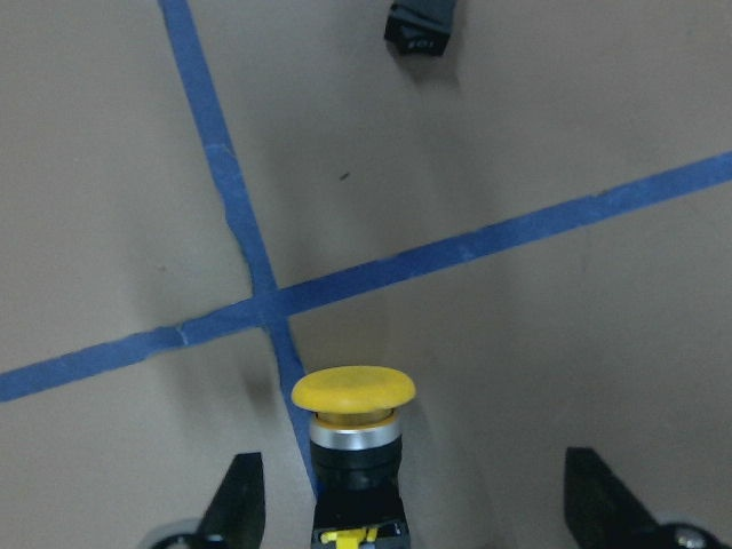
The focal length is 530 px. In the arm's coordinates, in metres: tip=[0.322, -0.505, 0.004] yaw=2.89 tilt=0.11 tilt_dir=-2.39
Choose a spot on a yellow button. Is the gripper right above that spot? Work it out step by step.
Yellow button: at (347, 389)
Going straight down, the gripper lands at: (407, 459)
Offset right in the image ~ -0.019 m
Offset up in the image ~ 0.024 m
Image right, in the arm's axes = (cos(yaw), sin(yaw)) = (cos(2.89), sin(2.89)) = (-0.969, 0.249)
Image up, in the arm's axes = (-sin(yaw), cos(yaw)) = (-0.249, -0.969)
Move = offset right * image right + offset up * image up = -0.019 * (-0.969, 0.249) + 0.024 * (-0.249, -0.969) = (0.012, -0.028) m
Goal = tip + move = (0.322, -0.505) + (0.012, -0.028) = (0.334, -0.533) m
Length of the move = sqrt(0.012**2 + (-0.028)**2) = 0.030 m
Lined up (within 0.02 m)? 0.030 >= 0.02, so no
